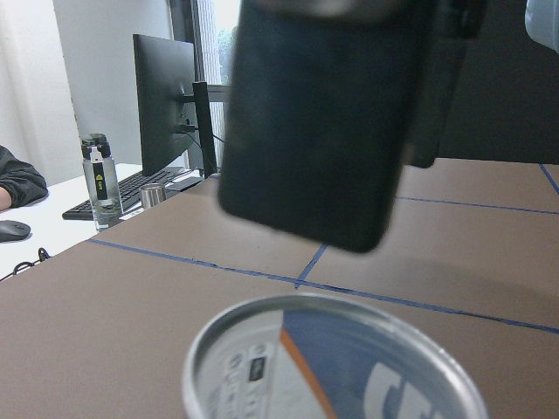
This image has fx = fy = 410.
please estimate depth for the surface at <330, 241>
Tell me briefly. 0.078m, roughly.
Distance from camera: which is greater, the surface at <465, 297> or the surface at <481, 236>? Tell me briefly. Looks like the surface at <481, 236>.
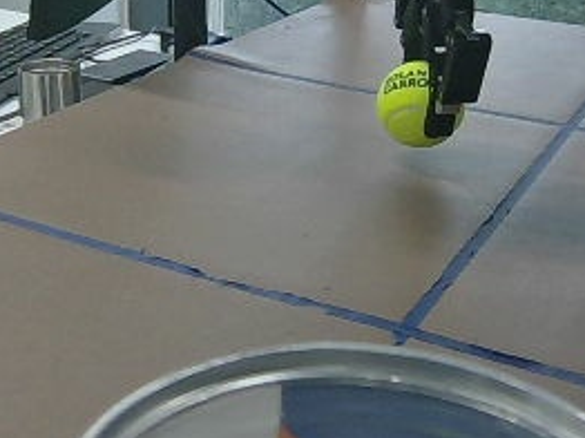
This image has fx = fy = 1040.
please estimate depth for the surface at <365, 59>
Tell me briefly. 1.092m, roughly.
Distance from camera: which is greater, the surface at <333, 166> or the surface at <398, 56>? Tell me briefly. Looks like the surface at <398, 56>.
